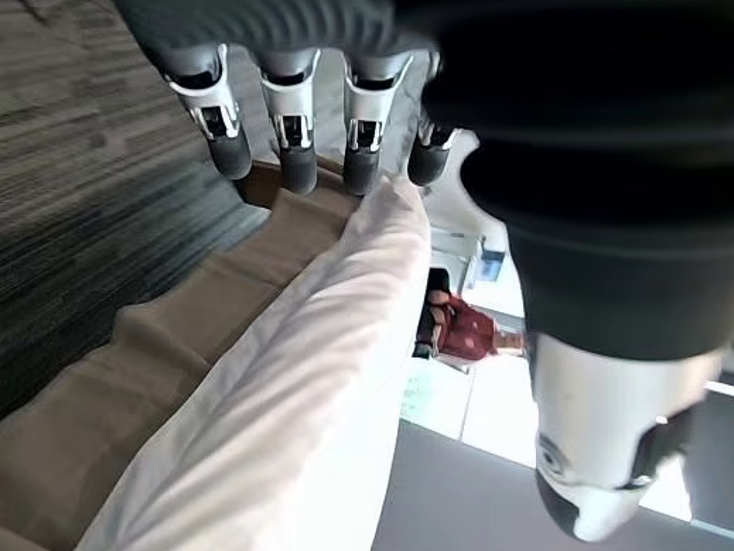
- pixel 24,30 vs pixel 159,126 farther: pixel 159,126
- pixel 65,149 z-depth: 67.6 centimeters
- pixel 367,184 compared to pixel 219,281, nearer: pixel 367,184
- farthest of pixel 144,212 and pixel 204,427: pixel 144,212
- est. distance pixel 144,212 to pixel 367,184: 81.1 centimeters
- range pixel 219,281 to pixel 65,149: 30.8 centimeters
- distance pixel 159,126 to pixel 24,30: 26.2 centimeters
